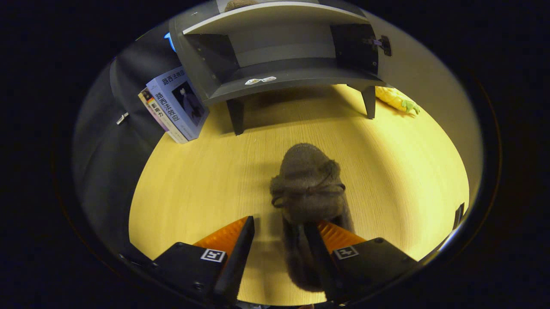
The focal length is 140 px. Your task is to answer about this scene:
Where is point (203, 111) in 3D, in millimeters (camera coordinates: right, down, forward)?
(-247, -183, 389)

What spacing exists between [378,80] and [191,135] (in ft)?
1.544

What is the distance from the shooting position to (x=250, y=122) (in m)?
0.331

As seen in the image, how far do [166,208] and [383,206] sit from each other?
1.341 ft

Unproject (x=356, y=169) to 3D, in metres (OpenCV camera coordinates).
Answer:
(0.128, 0.017, 0.205)

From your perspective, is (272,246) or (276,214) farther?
(276,214)

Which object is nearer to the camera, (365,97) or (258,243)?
(258,243)

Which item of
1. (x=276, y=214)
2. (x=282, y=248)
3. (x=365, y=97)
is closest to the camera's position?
(x=282, y=248)

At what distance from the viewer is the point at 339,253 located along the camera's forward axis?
63 millimetres

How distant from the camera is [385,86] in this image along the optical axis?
0.175 m

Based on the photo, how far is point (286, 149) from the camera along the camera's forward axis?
0.257 metres

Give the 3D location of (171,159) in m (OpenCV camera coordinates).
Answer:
(-0.298, -0.002, 0.311)

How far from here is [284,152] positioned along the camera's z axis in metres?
0.253

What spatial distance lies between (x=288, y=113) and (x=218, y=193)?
10.14 inches

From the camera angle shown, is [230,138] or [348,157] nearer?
[348,157]

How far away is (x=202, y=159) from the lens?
11.25 inches

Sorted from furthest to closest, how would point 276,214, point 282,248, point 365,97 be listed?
point 365,97 → point 276,214 → point 282,248

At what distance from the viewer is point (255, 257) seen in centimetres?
14.6

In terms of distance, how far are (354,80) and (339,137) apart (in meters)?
0.133

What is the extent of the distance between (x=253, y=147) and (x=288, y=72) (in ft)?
0.631

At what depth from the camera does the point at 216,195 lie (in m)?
0.222

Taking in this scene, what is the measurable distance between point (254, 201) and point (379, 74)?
353mm

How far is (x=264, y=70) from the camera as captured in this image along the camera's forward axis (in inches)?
11.02
